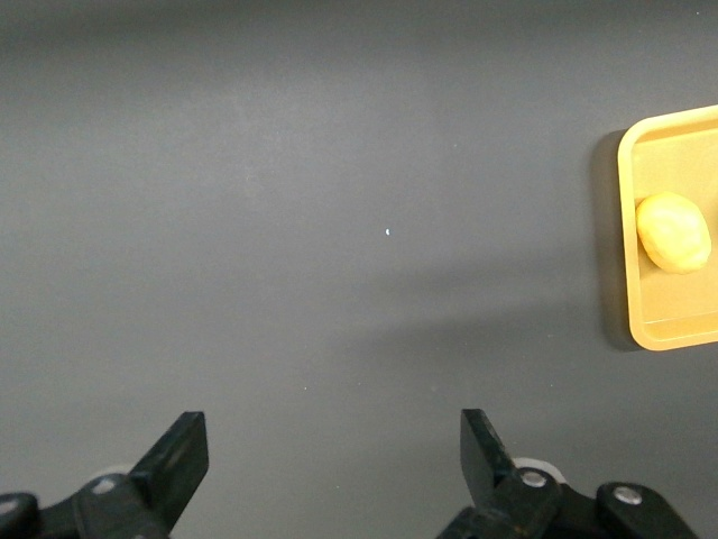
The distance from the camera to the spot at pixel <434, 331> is 53 cm.
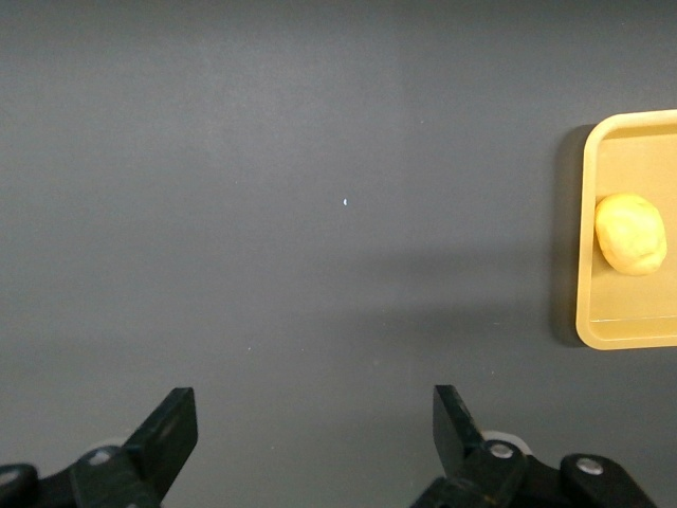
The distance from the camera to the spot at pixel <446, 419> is 13 cm.
